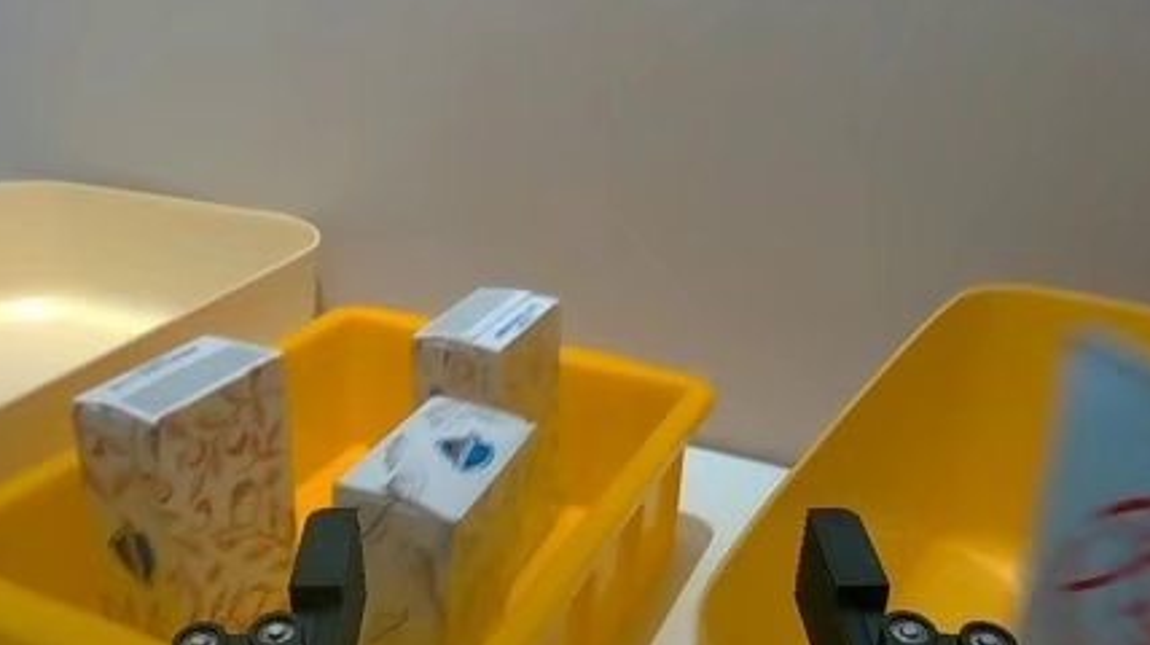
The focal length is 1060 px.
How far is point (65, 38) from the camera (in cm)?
62.0
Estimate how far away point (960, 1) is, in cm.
42.0
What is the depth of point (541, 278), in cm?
54.1
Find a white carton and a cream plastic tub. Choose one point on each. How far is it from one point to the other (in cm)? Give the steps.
White carton: pixel (184, 439), depth ~ 31.6 cm
Cream plastic tub: pixel (41, 286), depth ~ 65.5 cm
Offset across the image ~ 20.7 cm
Depth offset = 65.5 - 31.6 = 33.9 cm
Straight-line distance = sqrt(offset across the image**2 + depth offset**2) = sqrt(20.7**2 + 33.9**2) = 39.7 cm
